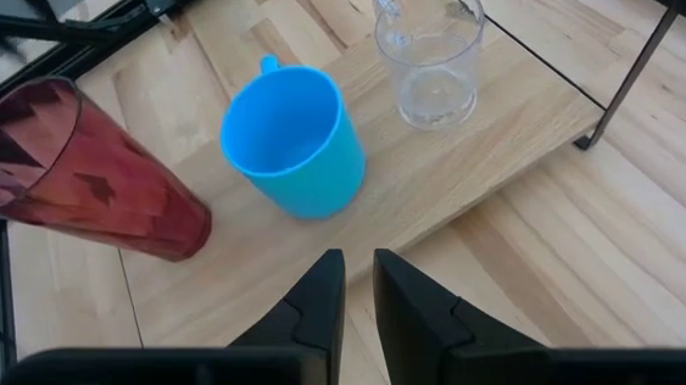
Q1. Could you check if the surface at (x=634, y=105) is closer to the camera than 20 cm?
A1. nope

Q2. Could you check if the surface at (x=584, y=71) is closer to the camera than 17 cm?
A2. nope

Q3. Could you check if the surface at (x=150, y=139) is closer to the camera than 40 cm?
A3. nope

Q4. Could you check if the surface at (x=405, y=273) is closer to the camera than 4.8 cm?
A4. nope

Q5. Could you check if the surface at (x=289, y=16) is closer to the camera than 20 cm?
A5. nope

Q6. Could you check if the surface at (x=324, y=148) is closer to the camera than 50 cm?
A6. yep

